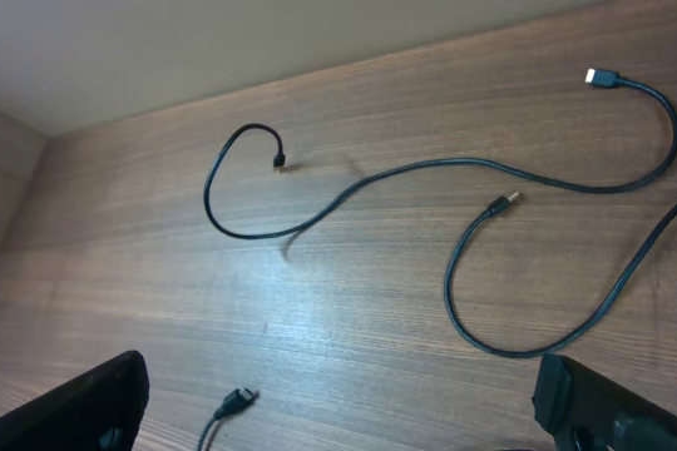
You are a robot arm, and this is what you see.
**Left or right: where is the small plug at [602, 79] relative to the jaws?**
Right

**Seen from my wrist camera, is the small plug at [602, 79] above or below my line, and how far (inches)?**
Up: 1.4 in

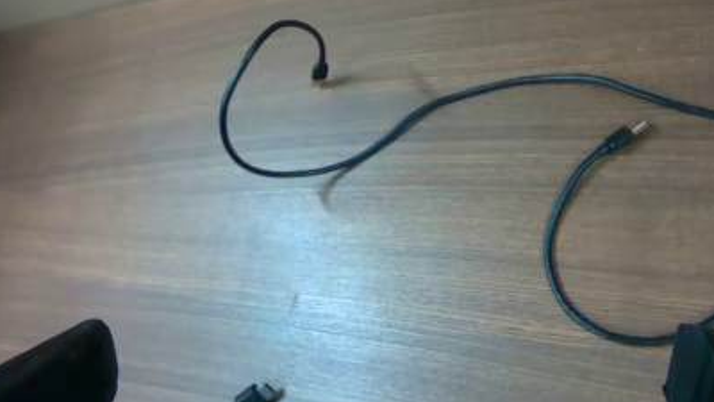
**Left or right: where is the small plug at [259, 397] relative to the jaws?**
Left

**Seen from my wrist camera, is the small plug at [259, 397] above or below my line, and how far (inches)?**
Down: 12.0 in

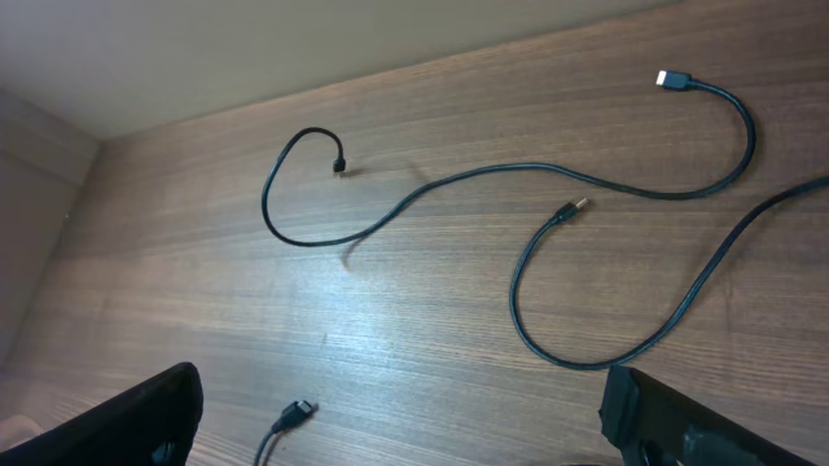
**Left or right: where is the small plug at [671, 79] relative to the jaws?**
Right

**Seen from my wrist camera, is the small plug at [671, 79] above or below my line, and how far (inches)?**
Up: 1.5 in

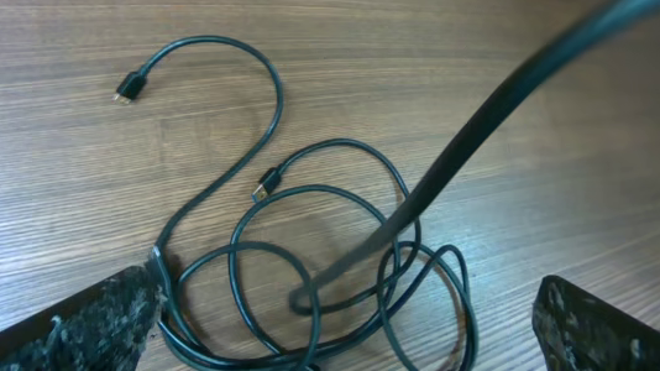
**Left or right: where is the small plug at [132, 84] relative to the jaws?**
Left

